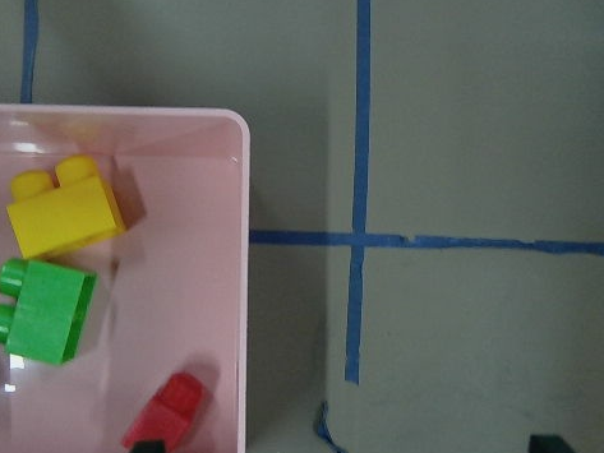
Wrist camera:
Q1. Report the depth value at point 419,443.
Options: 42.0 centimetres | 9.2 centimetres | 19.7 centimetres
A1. 42.0 centimetres

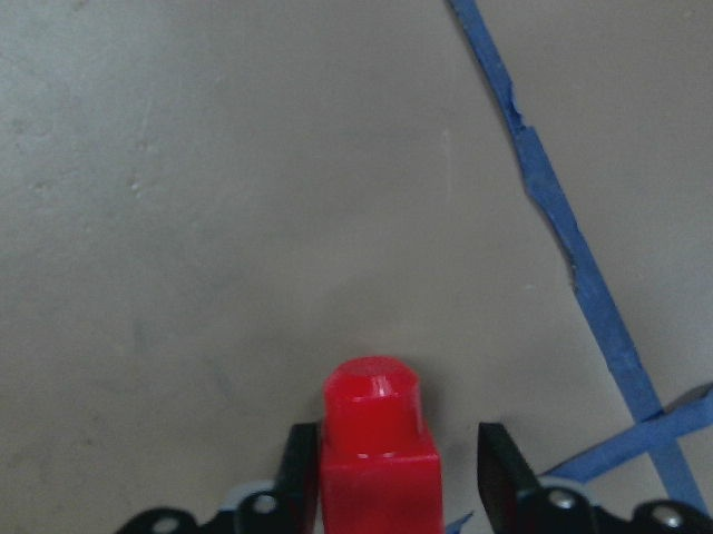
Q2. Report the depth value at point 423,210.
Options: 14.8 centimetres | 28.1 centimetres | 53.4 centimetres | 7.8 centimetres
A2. 14.8 centimetres

